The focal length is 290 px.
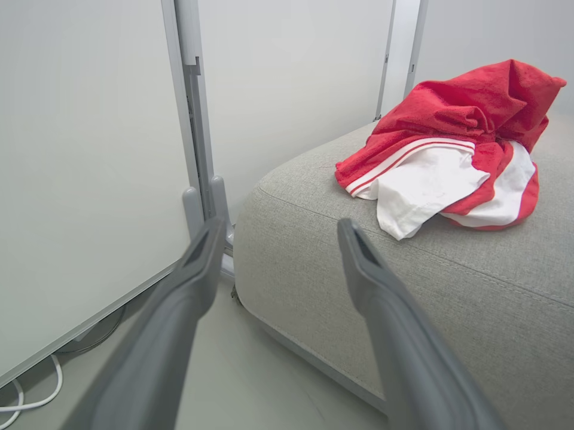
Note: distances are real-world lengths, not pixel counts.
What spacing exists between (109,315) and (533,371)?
0.714 meters

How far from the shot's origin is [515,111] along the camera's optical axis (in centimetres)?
30.2

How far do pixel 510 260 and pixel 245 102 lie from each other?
2.028ft

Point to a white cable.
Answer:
(14, 411)

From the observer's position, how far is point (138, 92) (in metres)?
0.491

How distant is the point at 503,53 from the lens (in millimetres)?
971

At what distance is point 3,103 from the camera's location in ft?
1.160

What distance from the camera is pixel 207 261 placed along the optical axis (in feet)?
0.274

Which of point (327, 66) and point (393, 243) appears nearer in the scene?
point (393, 243)

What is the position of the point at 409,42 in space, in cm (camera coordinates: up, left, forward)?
(72.6, -51.6, 117.9)

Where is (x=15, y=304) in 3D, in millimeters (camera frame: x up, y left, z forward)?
(-137, 410, 434)

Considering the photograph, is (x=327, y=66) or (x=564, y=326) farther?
(x=327, y=66)

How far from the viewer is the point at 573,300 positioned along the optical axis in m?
0.237

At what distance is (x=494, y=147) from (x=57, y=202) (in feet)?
1.937

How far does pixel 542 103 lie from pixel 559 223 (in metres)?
0.130

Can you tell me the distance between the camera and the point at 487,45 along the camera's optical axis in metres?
0.993

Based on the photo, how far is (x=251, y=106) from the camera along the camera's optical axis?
0.717 meters

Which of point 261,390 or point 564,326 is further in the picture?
point 261,390
